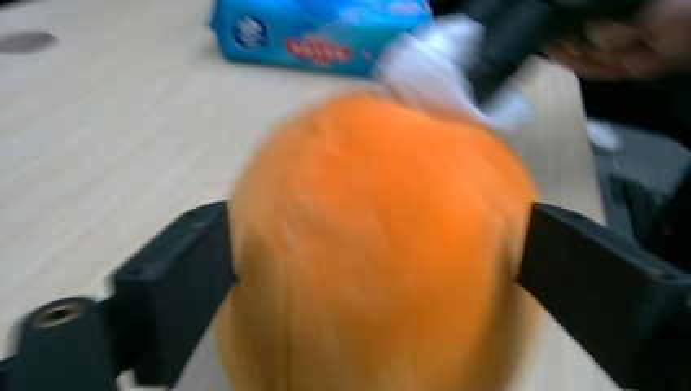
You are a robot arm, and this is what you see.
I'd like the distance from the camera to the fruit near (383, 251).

8.8 centimetres

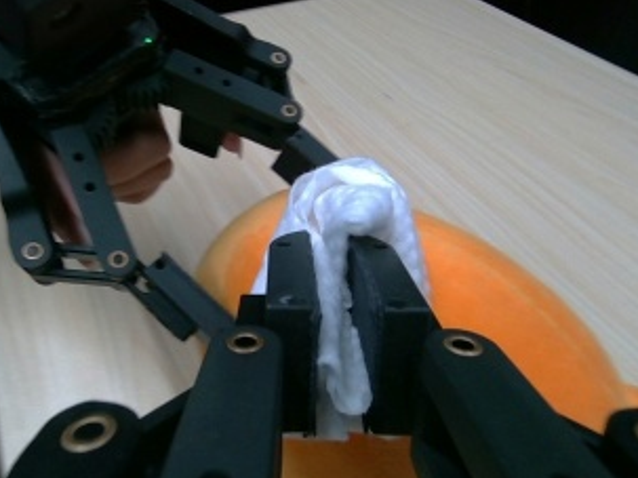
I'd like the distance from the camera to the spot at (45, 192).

13.7 centimetres

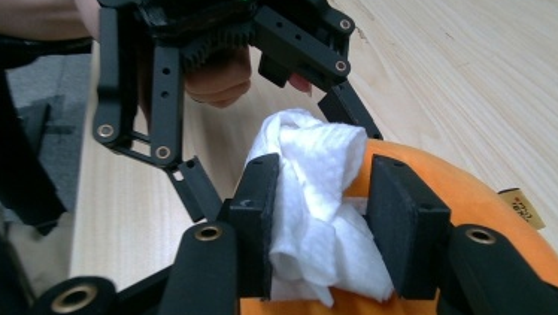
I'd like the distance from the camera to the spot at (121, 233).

20.6 centimetres

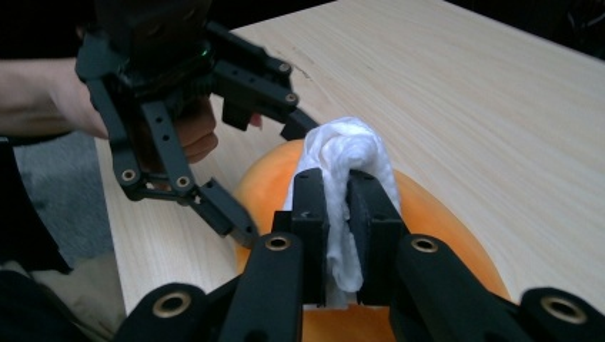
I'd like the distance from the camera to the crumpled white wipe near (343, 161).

9.3 centimetres

